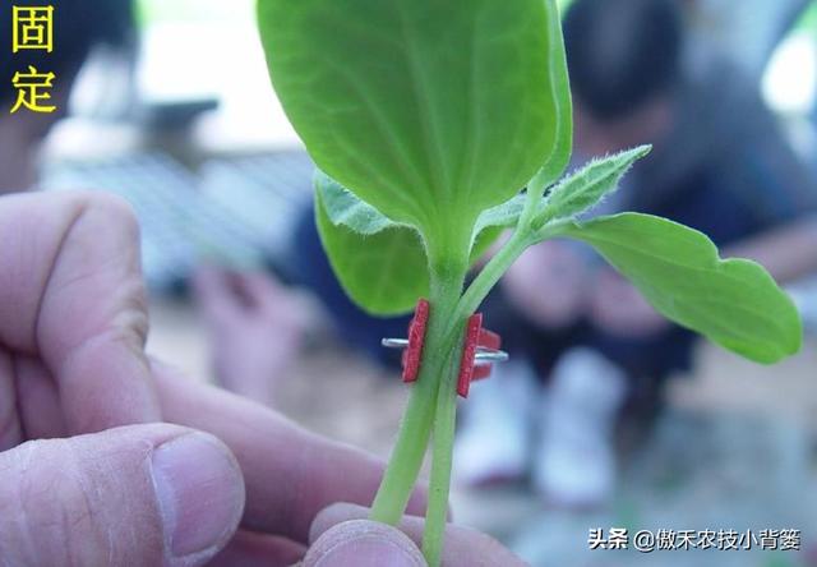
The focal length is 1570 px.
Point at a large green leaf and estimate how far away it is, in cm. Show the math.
Position in the image: (698, 282)
Edges: (571, 224), (798, 344)
Size in pixels = sqrt((798 - 571)**2 + (344 - 224)**2) = 257 px
True size ~ 4.1 cm
Distance from the camera = focal length * true size / size in pixels = 1570 * 4.1 / 257 = 25.0 cm
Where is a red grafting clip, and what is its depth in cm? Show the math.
Position in the image: (415, 341)
Edges: (407, 382), (424, 299)
Size in pixels = sqrt((424 - 407)**2 + (382 - 299)**2) = 85 px
True size ~ 1.3 cm
Distance from the camera = focal length * true size / size in pixels = 1570 * 1.3 / 85 = 24.0 cm
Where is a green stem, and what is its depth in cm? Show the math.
Position in the image: (419, 404)
Edges: (388, 521), (455, 271)
Size in pixels = sqrt((455 - 388)**2 + (521 - 271)**2) = 259 px
True size ~ 4.0 cm
Distance from the camera = focal length * true size / size in pixels = 1570 * 4.0 / 259 = 24.2 cm
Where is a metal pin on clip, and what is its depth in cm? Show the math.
Position in the image: (471, 349)
Edges: (383, 339), (507, 358)
Size in pixels = sqrt((507 - 383)**2 + (358 - 339)**2) = 125 px
True size ~ 1.9 cm
Distance from the camera = focal length * true size / size in pixels = 1570 * 1.9 / 125 = 23.9 cm
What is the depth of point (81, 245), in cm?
30.0
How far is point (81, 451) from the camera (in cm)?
24.2
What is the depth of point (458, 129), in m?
0.22
